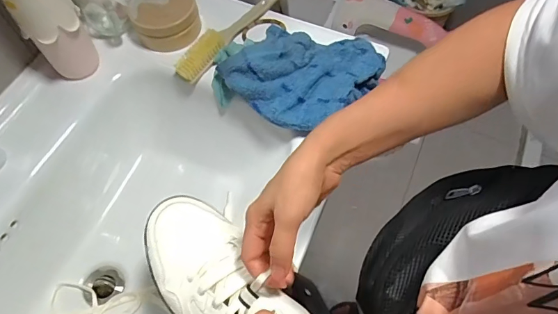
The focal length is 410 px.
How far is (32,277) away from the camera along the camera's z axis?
1.923ft

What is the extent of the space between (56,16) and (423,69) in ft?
1.555

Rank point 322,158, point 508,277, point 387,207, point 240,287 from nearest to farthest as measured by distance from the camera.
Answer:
point 508,277, point 322,158, point 240,287, point 387,207

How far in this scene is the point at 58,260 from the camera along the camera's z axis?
60.9cm

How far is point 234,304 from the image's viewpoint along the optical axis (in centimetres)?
37.9

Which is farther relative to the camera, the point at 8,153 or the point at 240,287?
the point at 8,153

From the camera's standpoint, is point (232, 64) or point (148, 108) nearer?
point (232, 64)

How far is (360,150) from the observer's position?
0.347 m

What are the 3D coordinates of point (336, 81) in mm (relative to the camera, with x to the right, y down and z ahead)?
(79, -103, 558)

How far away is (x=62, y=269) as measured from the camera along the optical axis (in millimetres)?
610

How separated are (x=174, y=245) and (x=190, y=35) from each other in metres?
0.430

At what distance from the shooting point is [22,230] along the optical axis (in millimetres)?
586

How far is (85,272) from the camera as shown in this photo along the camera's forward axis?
622 millimetres

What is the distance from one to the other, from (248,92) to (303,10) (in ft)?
2.687

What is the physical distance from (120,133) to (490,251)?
1.823 feet

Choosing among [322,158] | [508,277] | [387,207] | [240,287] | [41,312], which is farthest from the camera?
[387,207]

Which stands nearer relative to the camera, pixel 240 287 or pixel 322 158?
pixel 322 158

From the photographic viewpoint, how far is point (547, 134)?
12.38 inches

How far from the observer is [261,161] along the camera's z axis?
2.127 feet

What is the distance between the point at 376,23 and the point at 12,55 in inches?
38.18

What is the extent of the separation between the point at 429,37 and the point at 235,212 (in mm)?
950

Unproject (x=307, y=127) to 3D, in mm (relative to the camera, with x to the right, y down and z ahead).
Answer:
(40, -40, 560)

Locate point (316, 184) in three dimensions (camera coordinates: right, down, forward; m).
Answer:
(0.031, 0.023, 0.332)
